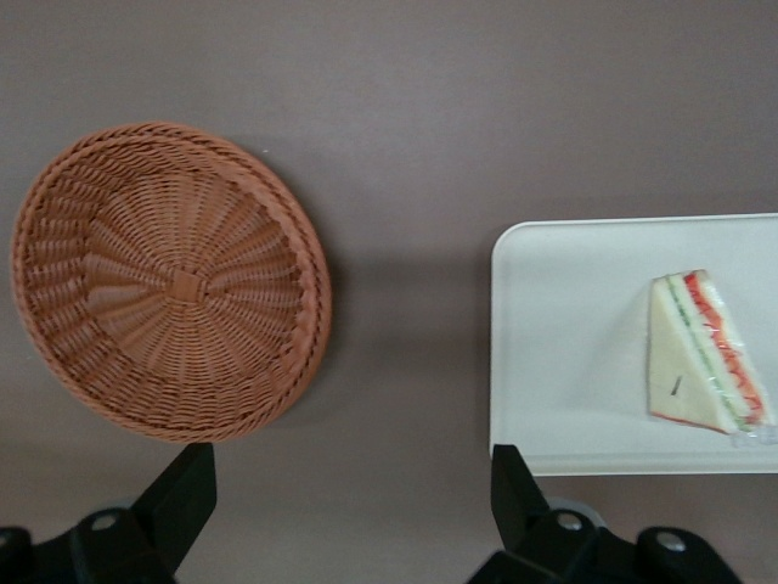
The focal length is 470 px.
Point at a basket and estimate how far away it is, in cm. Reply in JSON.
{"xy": [170, 279], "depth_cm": 45.8}
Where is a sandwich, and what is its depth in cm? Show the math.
Pixel: (698, 360)
Opposite edges: (663, 278), (717, 431)
Apparent size = √((717 - 663)² + (431 - 278)²) = 162 px
True size ≈ 13.8 cm
Distance = focal length · true size / apparent size = 470 · 13.8 / 162 = 40.0 cm
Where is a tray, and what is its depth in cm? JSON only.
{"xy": [559, 340], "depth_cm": 46.2}
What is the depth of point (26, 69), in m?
0.428
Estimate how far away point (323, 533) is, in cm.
53.5
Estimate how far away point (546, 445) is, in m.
0.492
